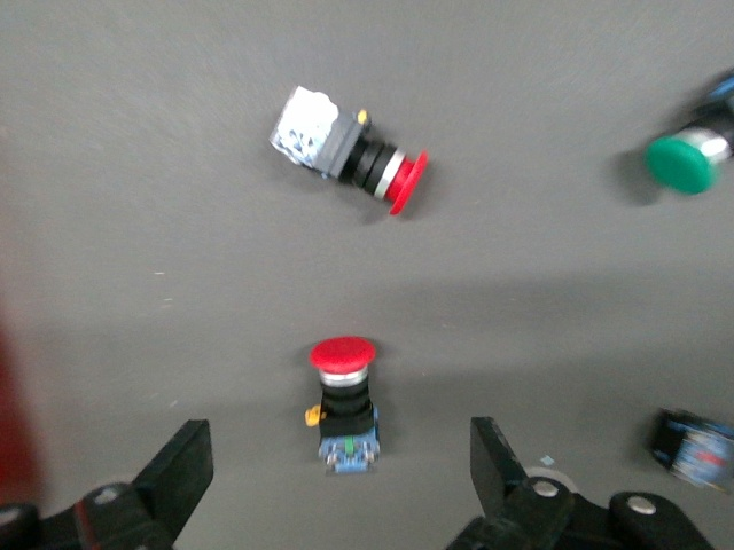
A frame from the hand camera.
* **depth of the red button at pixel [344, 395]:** 26 cm
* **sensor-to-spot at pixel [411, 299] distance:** 28 cm
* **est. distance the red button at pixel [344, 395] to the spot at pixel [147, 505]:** 15 cm
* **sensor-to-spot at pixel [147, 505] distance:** 11 cm
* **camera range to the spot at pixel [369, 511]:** 31 cm
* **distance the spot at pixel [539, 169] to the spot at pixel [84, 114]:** 26 cm
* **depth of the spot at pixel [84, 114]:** 25 cm
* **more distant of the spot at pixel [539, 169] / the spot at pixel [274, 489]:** the spot at pixel [274, 489]
